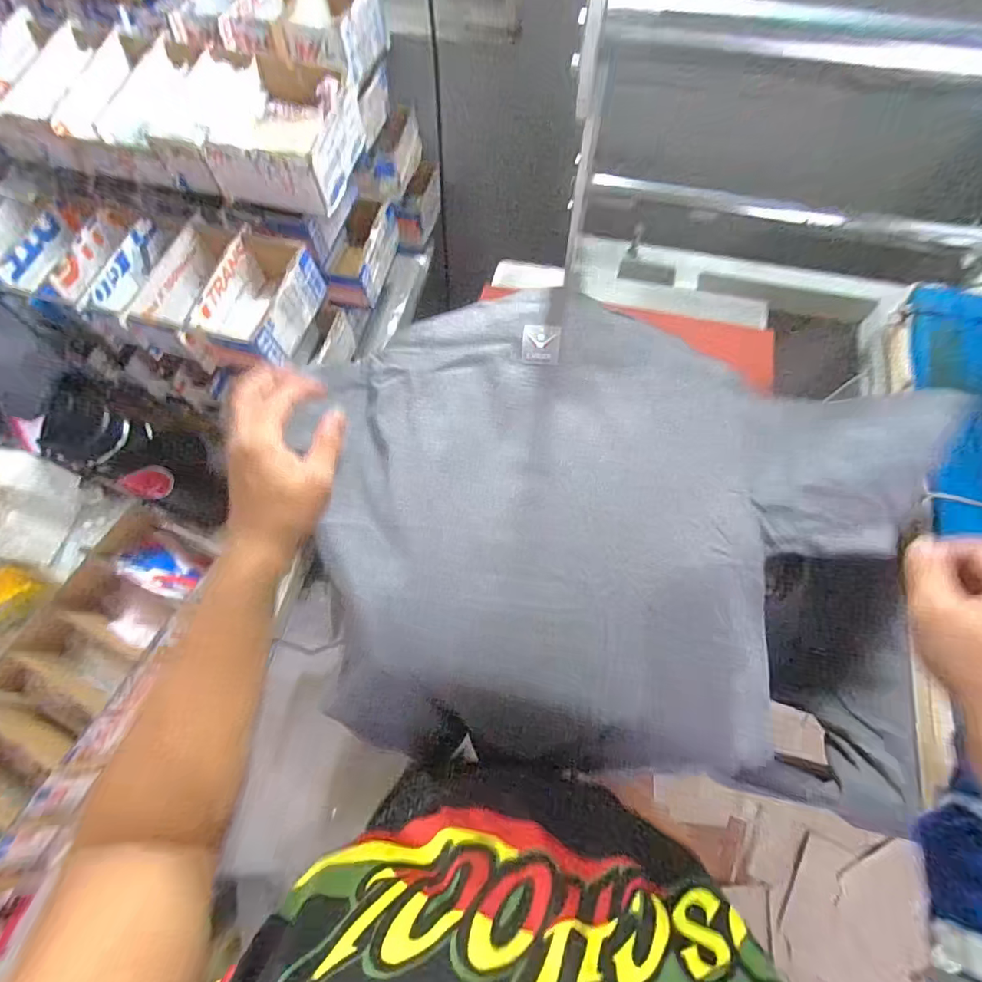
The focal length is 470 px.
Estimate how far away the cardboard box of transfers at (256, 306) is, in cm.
59.4
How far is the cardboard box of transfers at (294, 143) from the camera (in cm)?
59.4
